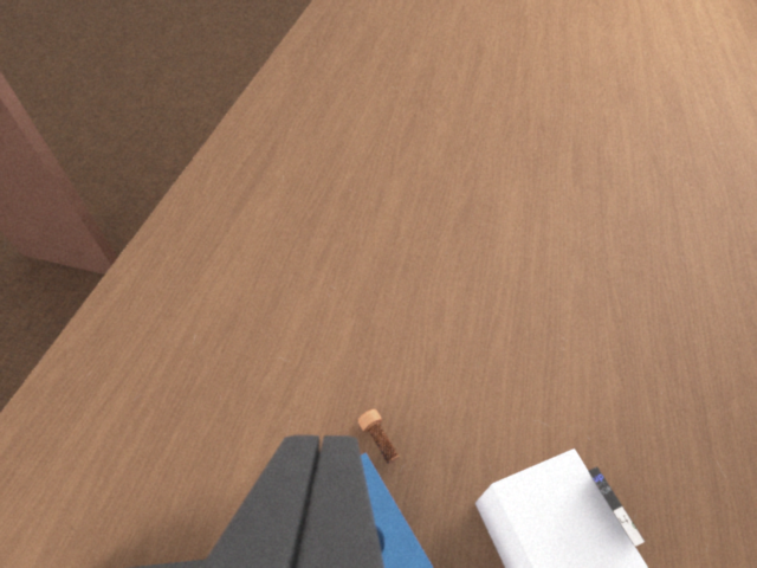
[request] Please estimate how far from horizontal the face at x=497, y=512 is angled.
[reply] 90 deg
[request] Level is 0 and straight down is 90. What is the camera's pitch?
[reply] 53 deg
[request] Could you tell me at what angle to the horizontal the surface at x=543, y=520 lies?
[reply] 0 deg
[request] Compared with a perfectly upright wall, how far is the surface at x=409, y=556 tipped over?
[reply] 90 deg
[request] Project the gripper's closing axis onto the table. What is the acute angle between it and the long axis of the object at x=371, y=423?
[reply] 59 deg
